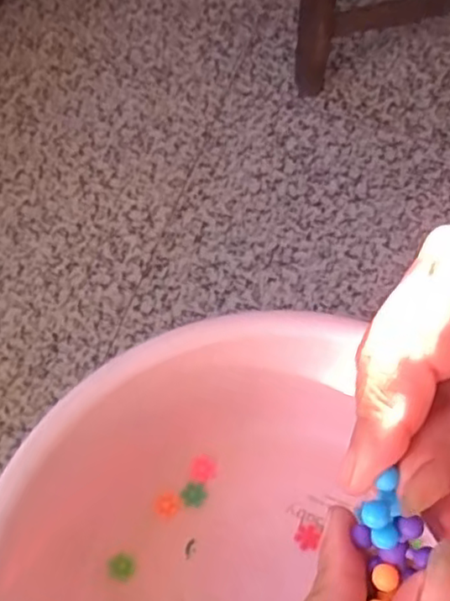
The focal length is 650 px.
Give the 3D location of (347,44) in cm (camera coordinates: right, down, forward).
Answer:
(18.0, -37.2, 96.3)

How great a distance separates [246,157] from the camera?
0.876m

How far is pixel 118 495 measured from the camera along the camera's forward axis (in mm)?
647

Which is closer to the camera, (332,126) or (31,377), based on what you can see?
(31,377)

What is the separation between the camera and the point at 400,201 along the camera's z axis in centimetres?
83.9

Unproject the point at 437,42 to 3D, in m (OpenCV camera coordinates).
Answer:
(0.313, -0.378, 0.966)

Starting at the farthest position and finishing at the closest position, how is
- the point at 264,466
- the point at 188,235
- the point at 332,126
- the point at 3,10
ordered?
1. the point at 3,10
2. the point at 332,126
3. the point at 188,235
4. the point at 264,466

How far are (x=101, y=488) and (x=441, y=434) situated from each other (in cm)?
52.6

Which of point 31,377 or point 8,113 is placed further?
point 8,113

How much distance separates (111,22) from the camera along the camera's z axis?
1005 mm

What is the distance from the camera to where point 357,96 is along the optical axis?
92.1 centimetres

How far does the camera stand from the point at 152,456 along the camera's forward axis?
0.656 meters

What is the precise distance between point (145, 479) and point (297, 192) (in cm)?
41.5

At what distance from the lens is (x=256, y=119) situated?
904 mm

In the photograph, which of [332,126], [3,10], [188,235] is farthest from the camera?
[3,10]

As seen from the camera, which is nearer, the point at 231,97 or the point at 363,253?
the point at 363,253

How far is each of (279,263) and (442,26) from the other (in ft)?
1.541

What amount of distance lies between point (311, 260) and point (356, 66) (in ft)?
1.100

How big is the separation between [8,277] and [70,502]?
11.77 inches

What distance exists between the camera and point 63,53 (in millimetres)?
977

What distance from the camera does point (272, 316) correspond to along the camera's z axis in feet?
1.885

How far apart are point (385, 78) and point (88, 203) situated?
0.454 m

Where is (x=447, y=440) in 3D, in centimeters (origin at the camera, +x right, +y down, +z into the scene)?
(6.1, 3.8, 17.4)
